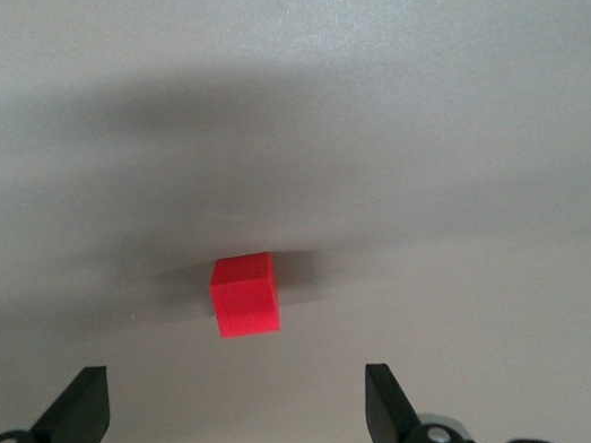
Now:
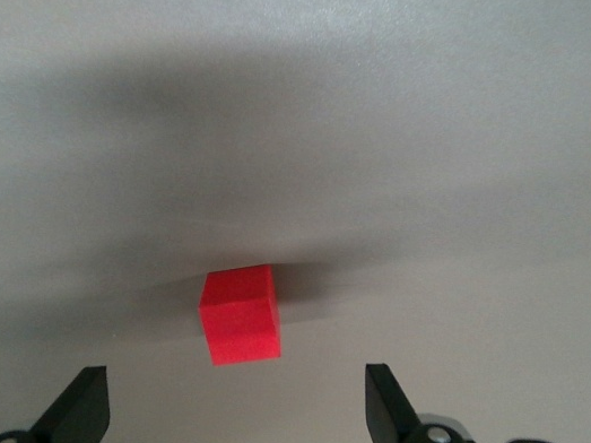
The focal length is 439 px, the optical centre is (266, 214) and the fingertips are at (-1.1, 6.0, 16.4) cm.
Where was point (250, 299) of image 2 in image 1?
[255, 279]
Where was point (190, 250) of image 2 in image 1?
[201, 239]
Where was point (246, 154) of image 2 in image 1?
[250, 156]
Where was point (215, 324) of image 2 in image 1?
[223, 301]
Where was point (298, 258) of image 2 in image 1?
[296, 246]
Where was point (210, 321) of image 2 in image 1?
[219, 298]
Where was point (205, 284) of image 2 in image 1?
[214, 268]
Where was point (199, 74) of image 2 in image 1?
[210, 88]
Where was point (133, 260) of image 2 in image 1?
[149, 251]
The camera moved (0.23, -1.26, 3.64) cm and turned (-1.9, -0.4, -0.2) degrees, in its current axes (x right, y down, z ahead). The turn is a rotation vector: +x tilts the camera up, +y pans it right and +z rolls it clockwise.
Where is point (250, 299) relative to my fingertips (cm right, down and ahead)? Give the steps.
In image 1: (255, 279)
Lens distortion: small
Corrected for the turn = (255, 279) rotated by (1.9, 0.4, 0.2) degrees = (258, 264)
Disparity in y = 264 - 299 = -35 px
Pixels from centre = 264 - 214 = 50 px
Depth = (focal length · move down - pixels from centre · move ahead) / disparity = (439 · (-1.26) - 50 · 3.64) / (-35) = (-553.14 - 182) / (-35) = -735.14 / (-35) = 21.0 cm
Right of the camera = (x - centre x) · depth / focal length = (250 - 266) · 21.0 / 439 = -0.8 cm
Down from the camera = (y - centre y) · depth / focal length = (299 - 214) · 21.0 / 439 = 4.1 cm
From the fingertips = (right, down, depth) - fingertips = (-0.8, 4.1, 21.0) - (-1.1, 6.0, 16.4) = (0.3, -1.9, 4.6) cm
Between the fingers? no
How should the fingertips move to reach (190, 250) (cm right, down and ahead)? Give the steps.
In image 1: (201, 239)
Lens distortion: small
Corrected for the turn = (201, 239) rotated by (1.9, 0.4, 0.2) degrees = (204, 224)
Disparity in y = 224 - 250 = -26 px
Pixels from centre = 224 - 214 = 10 px
Depth = (focal length · move down - pixels from centre · move ahead) / disparity = (439 · (-1.26) - 10 · 3.64) / (-26) = (-553.14 - 36.4) / (-26) = -589.54 / (-26) = 22.7 cm
Right of the camera = (x - centre x) · depth / focal length = (190 - 266) · 22.7 / 439 = -3.9 cm
Down from the camera = (y - centre y) · depth / focal length = (250 - 214) · 22.7 / 439 = 1.9 cm
From the fingertips = (right, down, depth) - fingertips = (-3.9, 1.9, 22.7) - (-1.1, 6.0, 16.4) = (-2.8, -4.1, 6.3) cm
Between the fingers? no
